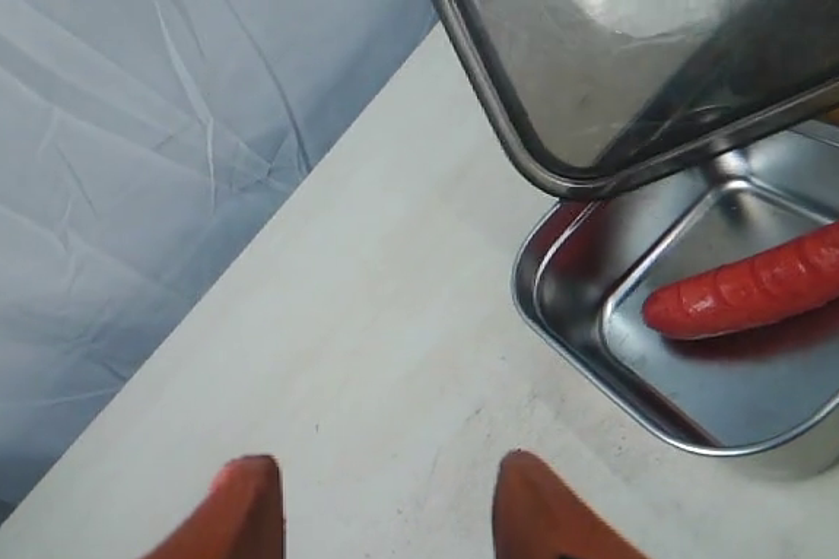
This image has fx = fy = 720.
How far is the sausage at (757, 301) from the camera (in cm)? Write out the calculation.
Physical size ≈ 2.7 cm
Edges: (742, 260), (766, 324)
Apparent size = √((766 - 742)² + (324 - 260)²) = 68 px
Distance = focal length × physical size / apparent size = 720 × 2.7 / 68 = 28.6 cm
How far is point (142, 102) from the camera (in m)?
0.584
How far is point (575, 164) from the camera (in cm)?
22.0
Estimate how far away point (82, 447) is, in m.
0.643
